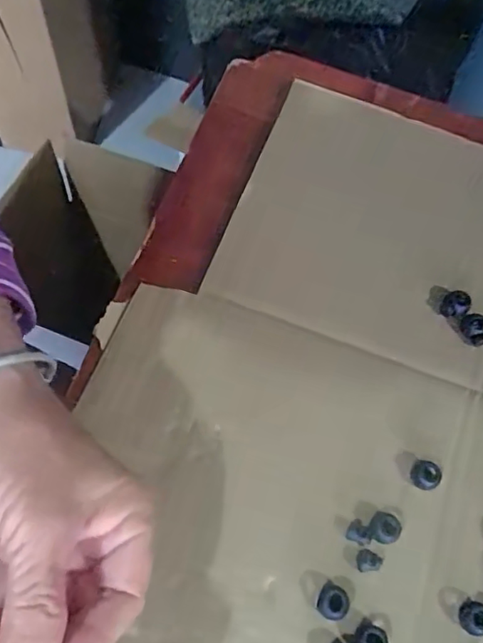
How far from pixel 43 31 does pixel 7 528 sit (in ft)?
2.679

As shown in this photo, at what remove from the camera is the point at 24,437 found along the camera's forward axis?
0.212 m

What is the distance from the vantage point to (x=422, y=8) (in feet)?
2.305

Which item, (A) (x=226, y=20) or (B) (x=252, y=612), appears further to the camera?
(A) (x=226, y=20)

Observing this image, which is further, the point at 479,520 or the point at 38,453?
the point at 479,520

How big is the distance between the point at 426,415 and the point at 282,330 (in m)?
0.097

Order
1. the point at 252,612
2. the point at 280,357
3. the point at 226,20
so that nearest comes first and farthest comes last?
the point at 252,612 < the point at 280,357 < the point at 226,20

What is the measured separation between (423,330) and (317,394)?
81 millimetres

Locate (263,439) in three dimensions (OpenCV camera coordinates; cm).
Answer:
(1.2, 6.5, 31.1)

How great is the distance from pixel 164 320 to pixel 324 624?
7.40 inches

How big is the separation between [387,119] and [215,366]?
0.229 m

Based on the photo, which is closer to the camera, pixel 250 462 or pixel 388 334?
pixel 250 462

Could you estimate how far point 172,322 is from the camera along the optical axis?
343 millimetres

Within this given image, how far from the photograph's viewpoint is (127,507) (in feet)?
0.749

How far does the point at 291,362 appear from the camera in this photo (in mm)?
336

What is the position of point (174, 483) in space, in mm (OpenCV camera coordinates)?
(-35, 85, 291)

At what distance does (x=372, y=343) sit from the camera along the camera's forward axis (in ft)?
1.131

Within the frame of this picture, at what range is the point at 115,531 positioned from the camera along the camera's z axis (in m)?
0.225

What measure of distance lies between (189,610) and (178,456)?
0.251 ft

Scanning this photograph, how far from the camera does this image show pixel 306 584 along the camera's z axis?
27.5cm

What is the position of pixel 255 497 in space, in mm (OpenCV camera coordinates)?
(7, 93, 294)

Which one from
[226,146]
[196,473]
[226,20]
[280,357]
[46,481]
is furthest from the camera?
[226,20]

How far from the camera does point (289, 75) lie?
45.0 cm
